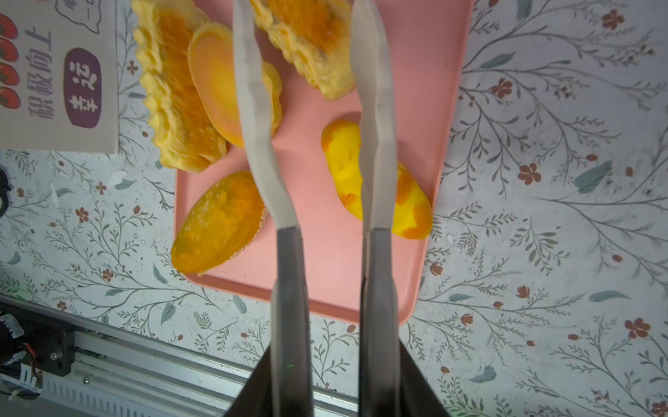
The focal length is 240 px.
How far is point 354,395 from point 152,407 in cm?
27.0

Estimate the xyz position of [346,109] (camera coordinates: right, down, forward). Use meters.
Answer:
(0.012, -0.090, 0.234)

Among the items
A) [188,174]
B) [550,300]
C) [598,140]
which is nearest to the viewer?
[598,140]

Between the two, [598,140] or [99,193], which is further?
[99,193]

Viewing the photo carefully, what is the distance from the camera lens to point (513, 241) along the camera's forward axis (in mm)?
226

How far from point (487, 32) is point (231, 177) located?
255mm

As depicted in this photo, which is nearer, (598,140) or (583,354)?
(598,140)

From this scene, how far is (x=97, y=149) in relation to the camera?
0.266m

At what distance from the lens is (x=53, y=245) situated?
0.327 meters

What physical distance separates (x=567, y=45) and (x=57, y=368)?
2.214 feet

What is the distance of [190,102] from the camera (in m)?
0.215

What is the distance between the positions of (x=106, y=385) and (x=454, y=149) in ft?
1.685

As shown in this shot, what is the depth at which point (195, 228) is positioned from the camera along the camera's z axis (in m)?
0.223

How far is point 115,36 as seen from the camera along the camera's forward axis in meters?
0.267

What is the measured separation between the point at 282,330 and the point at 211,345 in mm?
298

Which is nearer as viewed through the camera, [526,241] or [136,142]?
[526,241]

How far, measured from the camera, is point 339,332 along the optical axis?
0.270 meters

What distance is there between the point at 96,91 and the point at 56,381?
384 millimetres

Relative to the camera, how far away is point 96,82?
0.255 metres

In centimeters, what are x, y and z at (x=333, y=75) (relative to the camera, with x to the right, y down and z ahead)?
(0.0, -10.0, 19.4)

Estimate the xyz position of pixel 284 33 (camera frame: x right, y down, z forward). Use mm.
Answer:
(-40, -134, 197)

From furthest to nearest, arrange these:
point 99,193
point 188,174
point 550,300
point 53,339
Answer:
1. point 53,339
2. point 99,193
3. point 188,174
4. point 550,300

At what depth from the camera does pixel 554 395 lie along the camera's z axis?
238 mm
